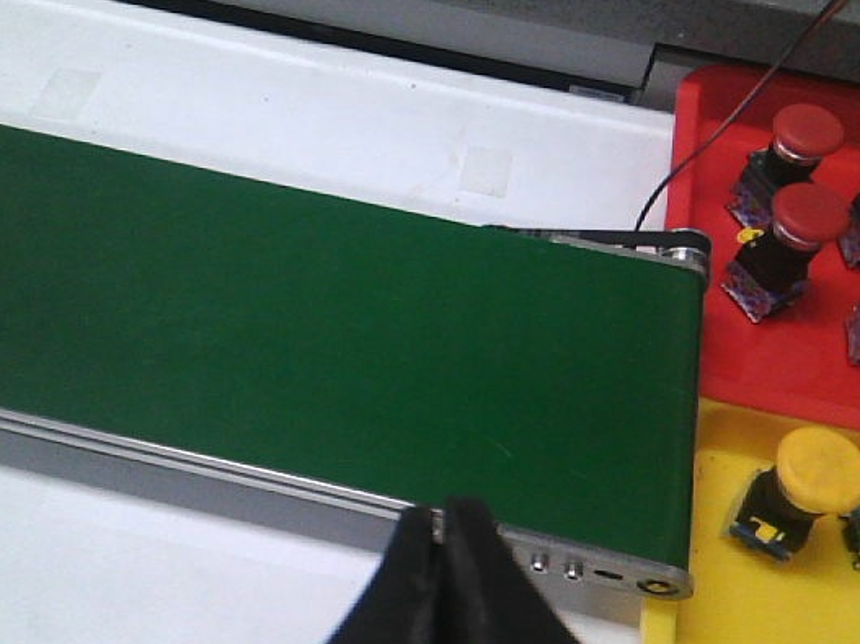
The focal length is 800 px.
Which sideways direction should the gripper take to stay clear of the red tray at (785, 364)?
left

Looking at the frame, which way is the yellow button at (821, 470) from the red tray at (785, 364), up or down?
down

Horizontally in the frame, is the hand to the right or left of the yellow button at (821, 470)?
left

